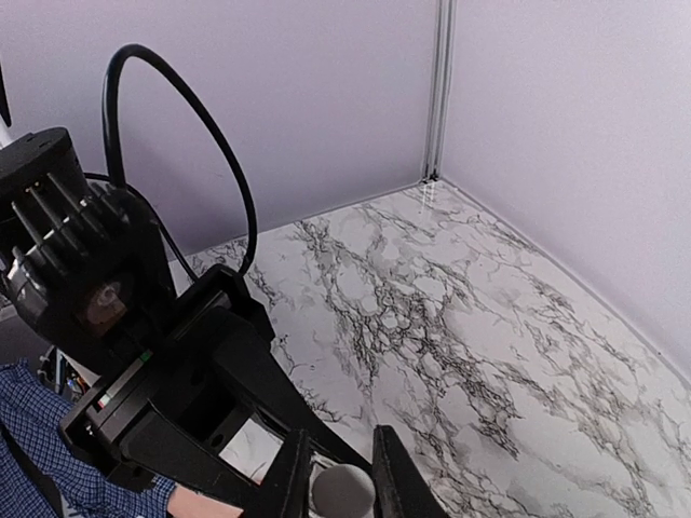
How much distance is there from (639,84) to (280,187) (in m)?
0.67

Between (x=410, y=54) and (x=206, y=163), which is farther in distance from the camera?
(x=410, y=54)

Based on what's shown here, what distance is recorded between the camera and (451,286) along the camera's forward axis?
0.57m

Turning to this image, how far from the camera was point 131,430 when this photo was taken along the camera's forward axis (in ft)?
0.34

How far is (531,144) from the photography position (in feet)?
1.99

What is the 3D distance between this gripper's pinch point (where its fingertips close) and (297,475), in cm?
2.4

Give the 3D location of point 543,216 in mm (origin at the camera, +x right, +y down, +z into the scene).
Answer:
(394, -74, 632)

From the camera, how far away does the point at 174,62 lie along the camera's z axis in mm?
499

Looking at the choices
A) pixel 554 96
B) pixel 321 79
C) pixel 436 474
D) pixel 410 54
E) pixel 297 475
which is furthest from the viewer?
pixel 410 54

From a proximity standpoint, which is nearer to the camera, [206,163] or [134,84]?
[134,84]

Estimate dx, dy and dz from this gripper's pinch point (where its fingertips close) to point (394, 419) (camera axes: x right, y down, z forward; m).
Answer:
(0.067, 0.140, 0.310)

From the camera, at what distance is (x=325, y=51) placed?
2.001 feet

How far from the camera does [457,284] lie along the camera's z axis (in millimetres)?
571

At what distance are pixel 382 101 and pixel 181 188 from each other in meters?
0.44

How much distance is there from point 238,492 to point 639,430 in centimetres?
52.6

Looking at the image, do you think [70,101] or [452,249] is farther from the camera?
[452,249]

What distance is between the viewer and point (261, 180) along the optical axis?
0.70m

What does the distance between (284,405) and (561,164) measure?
2.111 feet

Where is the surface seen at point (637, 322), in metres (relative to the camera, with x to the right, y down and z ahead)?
(0.510, 0.113, 0.480)

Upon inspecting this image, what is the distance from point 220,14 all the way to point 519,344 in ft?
2.23

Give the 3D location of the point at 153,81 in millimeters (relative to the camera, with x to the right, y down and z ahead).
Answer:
(-290, -276, 499)

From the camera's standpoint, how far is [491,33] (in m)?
0.59

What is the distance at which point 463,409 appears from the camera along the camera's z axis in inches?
16.05

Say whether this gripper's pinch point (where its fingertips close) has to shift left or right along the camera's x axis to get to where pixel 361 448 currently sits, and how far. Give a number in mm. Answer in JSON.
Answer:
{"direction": "right", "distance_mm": 26}

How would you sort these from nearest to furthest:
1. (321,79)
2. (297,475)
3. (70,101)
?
(297,475), (70,101), (321,79)

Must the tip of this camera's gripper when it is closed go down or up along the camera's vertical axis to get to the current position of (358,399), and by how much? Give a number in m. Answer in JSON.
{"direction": "down", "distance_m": 0.122}

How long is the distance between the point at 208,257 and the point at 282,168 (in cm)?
22.3
